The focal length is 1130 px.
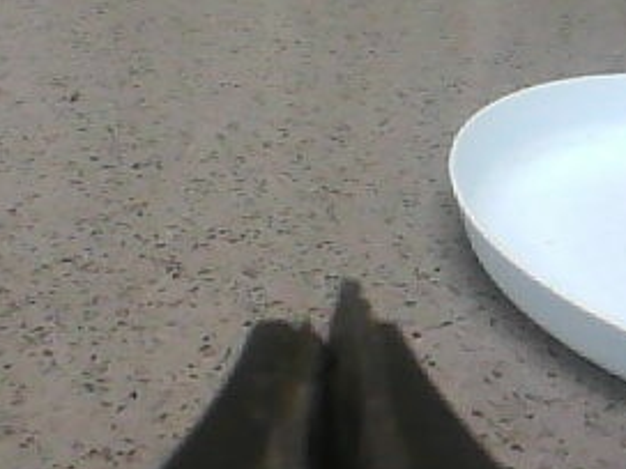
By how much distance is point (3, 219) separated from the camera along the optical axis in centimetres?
31.3

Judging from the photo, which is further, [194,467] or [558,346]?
[558,346]

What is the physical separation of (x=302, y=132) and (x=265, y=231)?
2.80 inches

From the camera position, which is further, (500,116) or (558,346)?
(500,116)

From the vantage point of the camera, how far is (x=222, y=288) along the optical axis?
28.8cm

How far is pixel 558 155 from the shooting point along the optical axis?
36.1cm

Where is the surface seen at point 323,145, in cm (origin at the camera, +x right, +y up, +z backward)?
(0.3, 2.9, -37.0)

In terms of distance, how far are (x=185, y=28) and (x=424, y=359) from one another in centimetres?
24.2

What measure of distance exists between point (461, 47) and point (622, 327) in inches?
9.52

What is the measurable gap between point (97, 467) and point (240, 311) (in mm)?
63

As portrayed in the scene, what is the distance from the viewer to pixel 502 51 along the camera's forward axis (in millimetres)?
464

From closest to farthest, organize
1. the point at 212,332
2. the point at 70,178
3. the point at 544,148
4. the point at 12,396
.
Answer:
the point at 12,396, the point at 212,332, the point at 70,178, the point at 544,148

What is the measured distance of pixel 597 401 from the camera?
0.256 metres

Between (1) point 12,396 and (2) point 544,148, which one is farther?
(2) point 544,148

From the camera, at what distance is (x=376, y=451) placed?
92 mm

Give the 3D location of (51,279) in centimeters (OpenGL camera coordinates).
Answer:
(-6.6, -1.1, -28.7)

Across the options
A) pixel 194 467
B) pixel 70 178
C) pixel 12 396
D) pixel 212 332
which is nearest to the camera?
pixel 194 467

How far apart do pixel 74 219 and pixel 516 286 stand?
0.405 ft

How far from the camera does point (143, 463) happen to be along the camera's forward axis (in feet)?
0.754

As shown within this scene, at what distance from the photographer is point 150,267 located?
0.967 feet

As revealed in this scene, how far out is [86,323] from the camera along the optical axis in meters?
0.271

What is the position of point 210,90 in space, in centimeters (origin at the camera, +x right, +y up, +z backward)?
(-3.7, 5.2, -40.5)

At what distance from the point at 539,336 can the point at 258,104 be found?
15.7 cm
